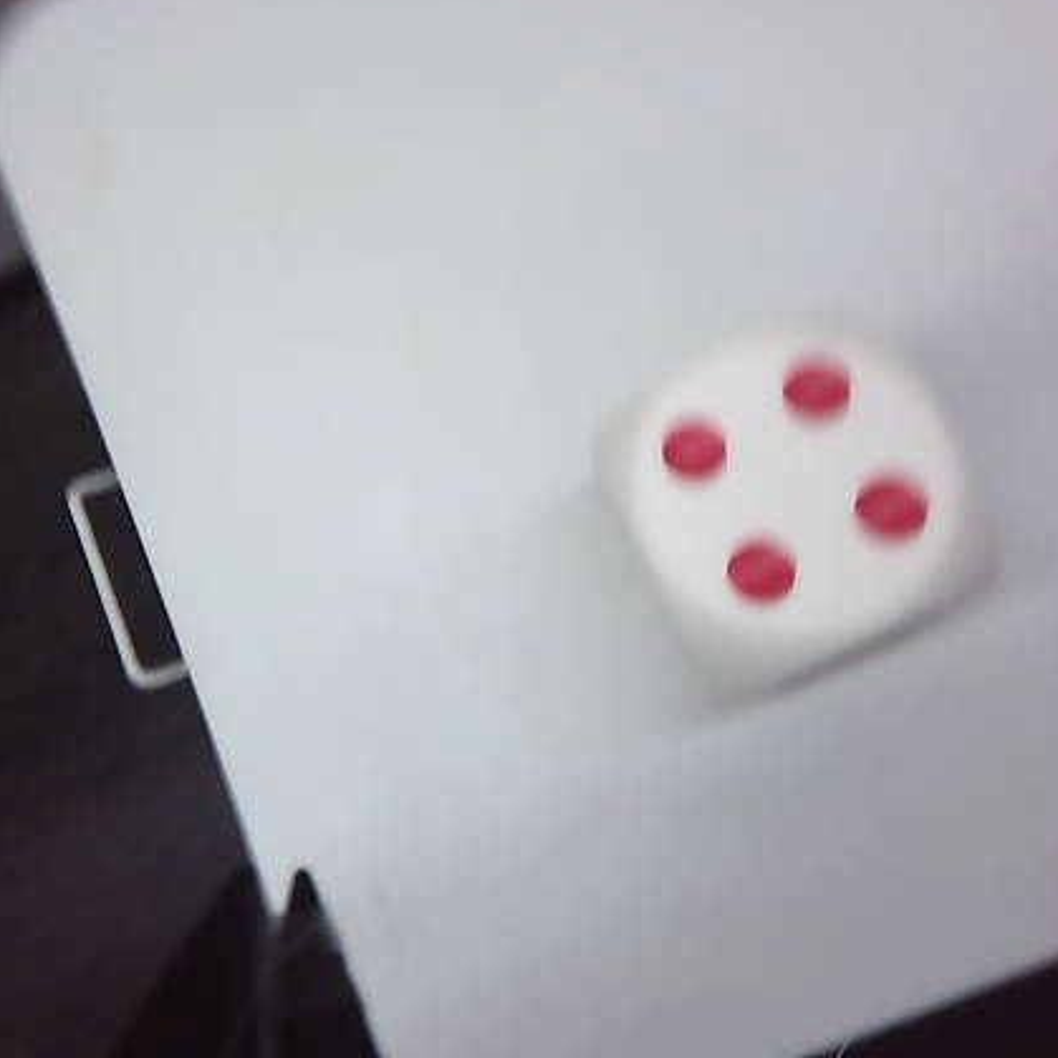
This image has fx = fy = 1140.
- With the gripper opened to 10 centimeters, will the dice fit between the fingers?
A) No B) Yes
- B) Yes
